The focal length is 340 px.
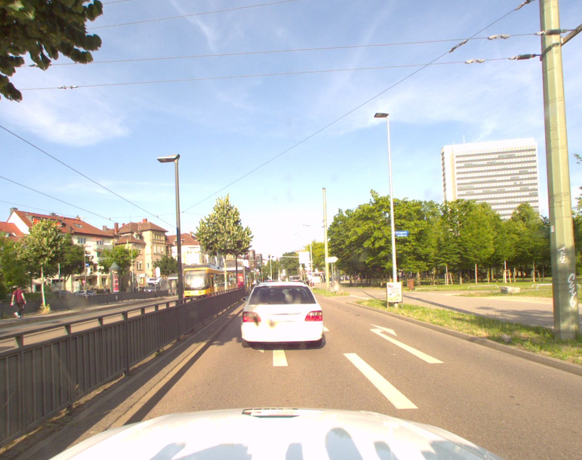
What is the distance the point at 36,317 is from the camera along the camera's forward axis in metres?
15.6

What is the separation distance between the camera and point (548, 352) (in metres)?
6.29

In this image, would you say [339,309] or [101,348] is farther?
[339,309]

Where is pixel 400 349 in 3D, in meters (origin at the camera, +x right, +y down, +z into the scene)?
(2.28, 2.47, 7.11)

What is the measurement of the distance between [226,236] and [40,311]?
1188 cm

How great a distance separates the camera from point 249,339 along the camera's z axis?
6.39 m

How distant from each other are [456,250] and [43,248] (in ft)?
128

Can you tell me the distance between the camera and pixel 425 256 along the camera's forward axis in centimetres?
3526

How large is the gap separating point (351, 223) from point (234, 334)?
1427 inches

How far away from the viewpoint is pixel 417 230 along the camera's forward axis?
109 ft

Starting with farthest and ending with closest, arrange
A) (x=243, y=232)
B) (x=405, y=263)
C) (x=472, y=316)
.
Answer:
(x=405, y=263), (x=243, y=232), (x=472, y=316)

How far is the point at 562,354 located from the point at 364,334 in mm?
4129

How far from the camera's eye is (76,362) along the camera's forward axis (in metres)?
3.43

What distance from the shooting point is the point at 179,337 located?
7.44 meters

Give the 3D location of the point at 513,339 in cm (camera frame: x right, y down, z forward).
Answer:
(455, 225, 718)

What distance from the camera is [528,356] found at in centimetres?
618

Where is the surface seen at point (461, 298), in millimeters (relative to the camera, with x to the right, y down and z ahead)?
(8794, 3570, 18176)

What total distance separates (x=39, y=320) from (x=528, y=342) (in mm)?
18716

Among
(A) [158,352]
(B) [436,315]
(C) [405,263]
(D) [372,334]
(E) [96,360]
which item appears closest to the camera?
(E) [96,360]

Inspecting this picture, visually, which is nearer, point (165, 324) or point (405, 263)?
point (165, 324)

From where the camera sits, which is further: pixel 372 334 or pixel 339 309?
pixel 339 309

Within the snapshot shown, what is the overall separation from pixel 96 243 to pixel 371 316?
244 feet

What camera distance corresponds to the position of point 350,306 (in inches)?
723
